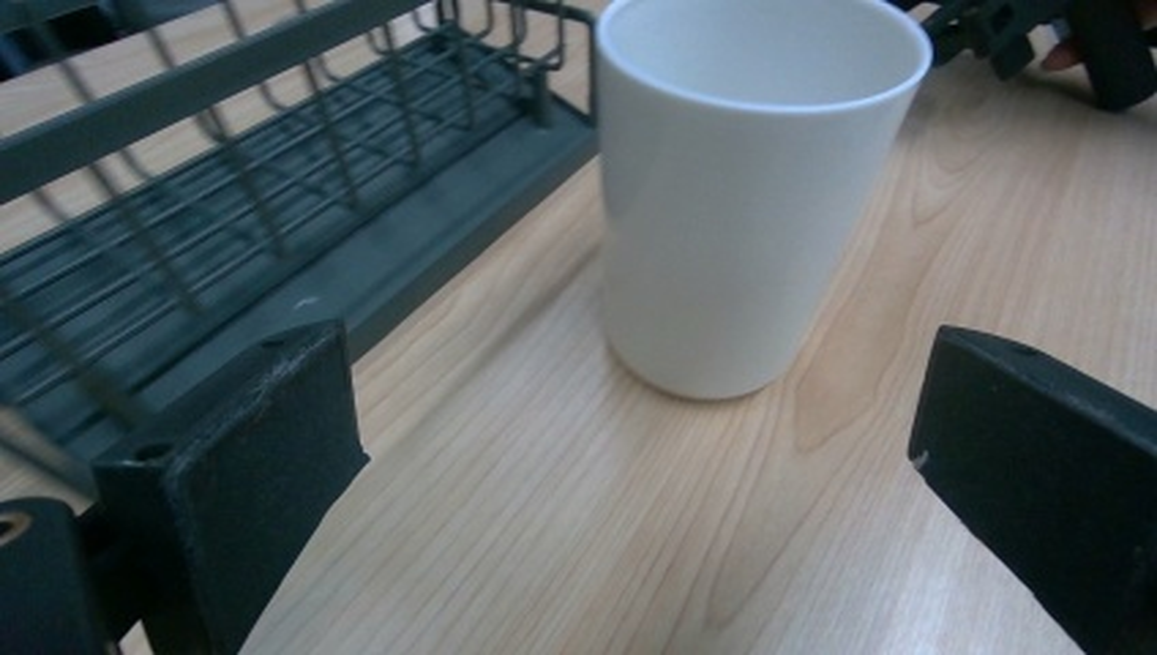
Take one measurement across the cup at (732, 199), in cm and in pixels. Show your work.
True span ≈ 6.2 cm
Endpoints: (604, 199), (866, 199)
Span in the image = 866 − 604 = 262 px
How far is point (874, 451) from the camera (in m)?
0.176
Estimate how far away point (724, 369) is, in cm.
17.4
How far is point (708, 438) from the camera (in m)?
0.181
